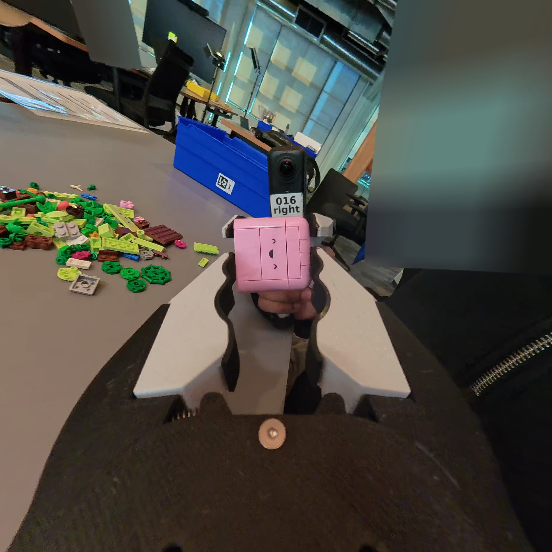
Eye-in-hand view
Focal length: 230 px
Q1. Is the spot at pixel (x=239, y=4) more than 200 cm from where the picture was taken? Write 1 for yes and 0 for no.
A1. 1

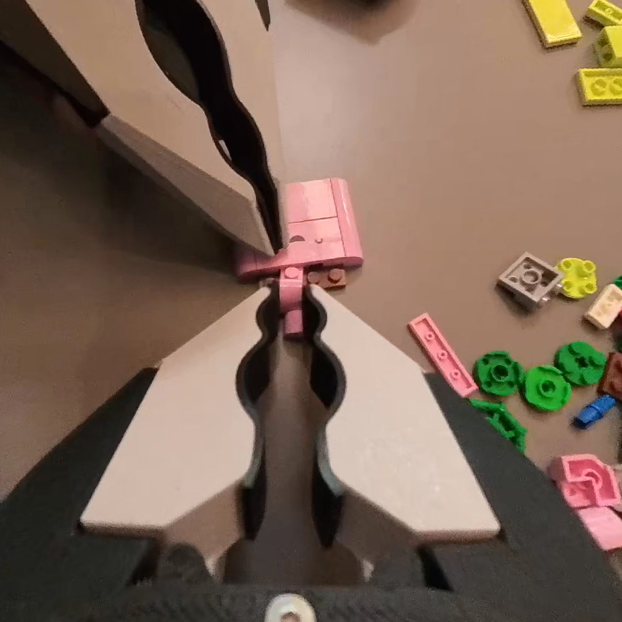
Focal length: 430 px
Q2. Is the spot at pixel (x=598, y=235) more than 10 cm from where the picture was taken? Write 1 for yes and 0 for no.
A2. 1

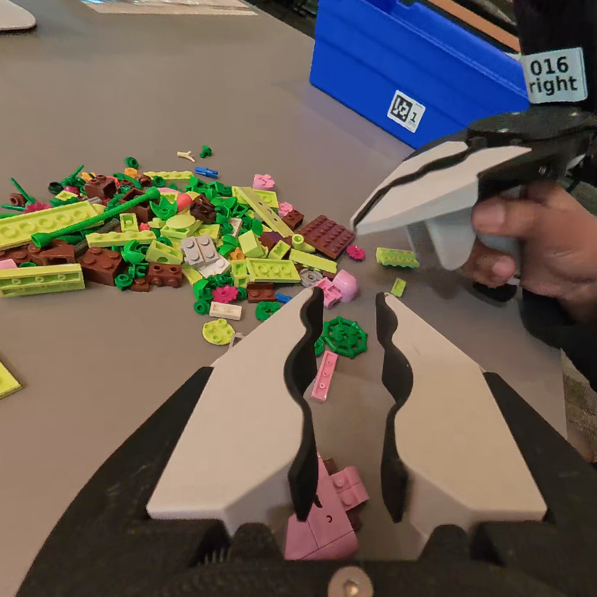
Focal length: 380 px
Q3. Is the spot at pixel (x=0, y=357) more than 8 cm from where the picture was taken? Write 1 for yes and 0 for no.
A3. 1

